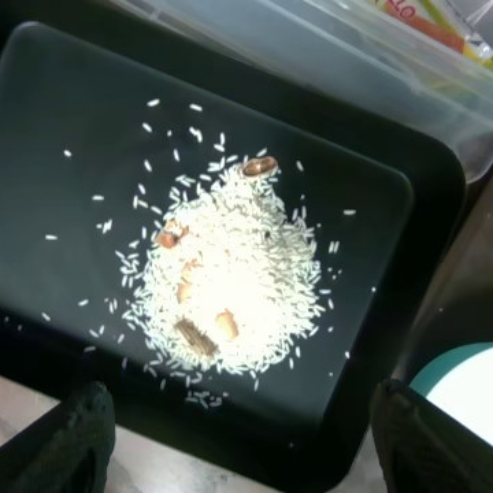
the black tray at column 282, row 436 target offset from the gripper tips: Right by 1.0in, down by 5.4in and forward by 4.3in
